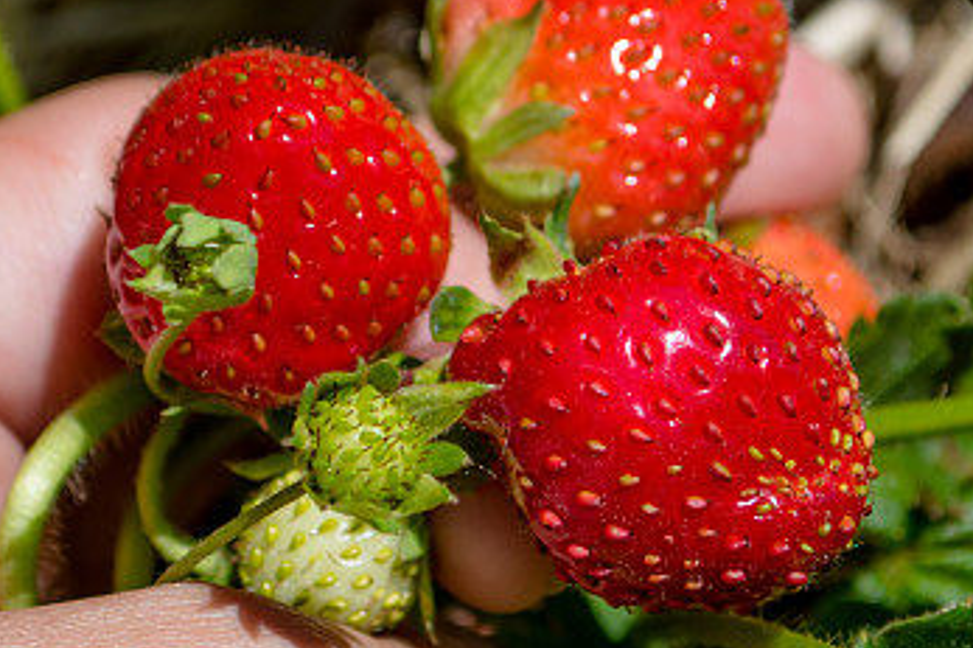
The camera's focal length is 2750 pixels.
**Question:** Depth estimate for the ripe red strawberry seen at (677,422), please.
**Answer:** ~0.201m.

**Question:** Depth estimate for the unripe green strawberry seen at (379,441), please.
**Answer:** ~0.196m.

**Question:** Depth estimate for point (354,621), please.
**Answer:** ~0.212m.

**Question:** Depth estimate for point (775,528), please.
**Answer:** ~0.203m.

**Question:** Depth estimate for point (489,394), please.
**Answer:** ~0.205m.

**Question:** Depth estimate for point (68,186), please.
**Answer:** ~0.243m.

